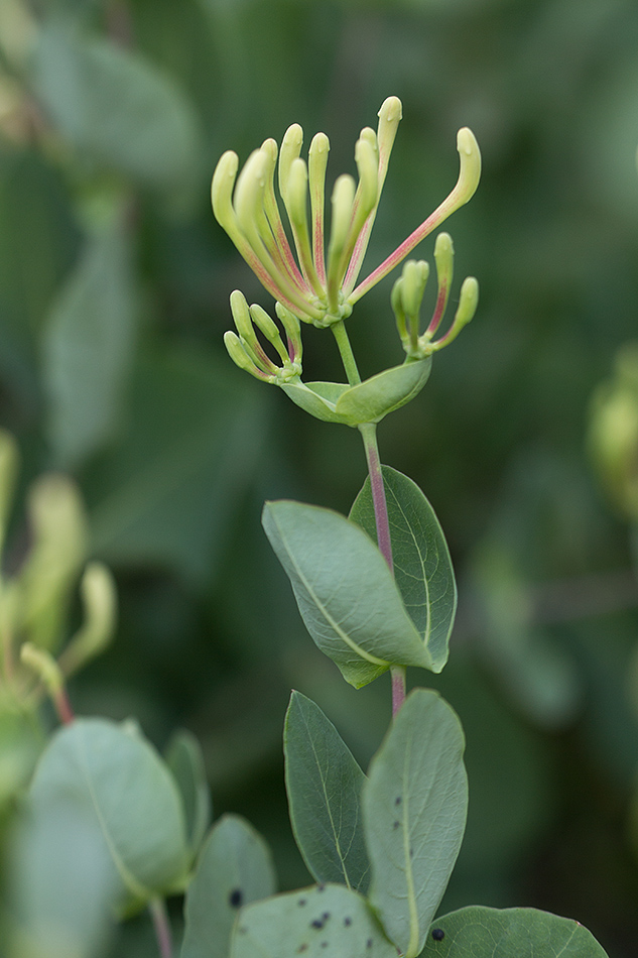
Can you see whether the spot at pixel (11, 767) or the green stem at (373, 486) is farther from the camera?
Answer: The spot at pixel (11, 767) is further.
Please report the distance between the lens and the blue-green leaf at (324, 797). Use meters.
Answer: Roughly 0.304 m from the viewpoint.
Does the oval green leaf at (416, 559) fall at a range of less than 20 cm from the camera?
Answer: No.
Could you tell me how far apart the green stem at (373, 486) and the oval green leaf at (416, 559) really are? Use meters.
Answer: Approximately 0.025 m.
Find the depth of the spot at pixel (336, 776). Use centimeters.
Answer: Around 30.6 cm.
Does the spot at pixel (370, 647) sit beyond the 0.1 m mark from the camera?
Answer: Yes.
